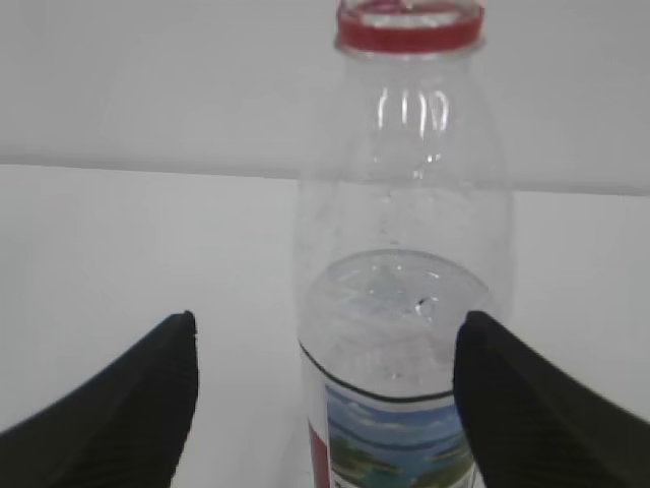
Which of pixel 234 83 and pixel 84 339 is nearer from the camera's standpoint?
pixel 84 339

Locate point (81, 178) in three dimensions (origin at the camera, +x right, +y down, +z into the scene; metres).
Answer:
(-0.244, -0.047, 0.498)

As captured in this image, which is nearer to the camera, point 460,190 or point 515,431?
point 515,431

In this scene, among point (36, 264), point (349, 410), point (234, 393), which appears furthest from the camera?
point (36, 264)

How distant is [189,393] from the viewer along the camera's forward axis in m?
0.110

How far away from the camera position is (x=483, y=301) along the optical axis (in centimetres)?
33.0

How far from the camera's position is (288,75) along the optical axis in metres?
0.432

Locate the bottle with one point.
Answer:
(406, 306)

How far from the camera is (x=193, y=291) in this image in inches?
13.91

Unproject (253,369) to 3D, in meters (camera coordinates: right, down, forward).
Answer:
(-0.044, 0.085, 0.294)

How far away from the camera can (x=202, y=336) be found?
0.318 m

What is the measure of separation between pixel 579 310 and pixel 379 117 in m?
0.222

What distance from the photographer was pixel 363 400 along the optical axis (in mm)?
139

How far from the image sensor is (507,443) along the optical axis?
9.0 cm

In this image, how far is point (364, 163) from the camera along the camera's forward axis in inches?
18.02

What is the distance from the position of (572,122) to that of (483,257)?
0.147 m

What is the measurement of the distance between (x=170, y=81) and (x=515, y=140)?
1.018 ft

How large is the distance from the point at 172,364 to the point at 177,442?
0.016 meters
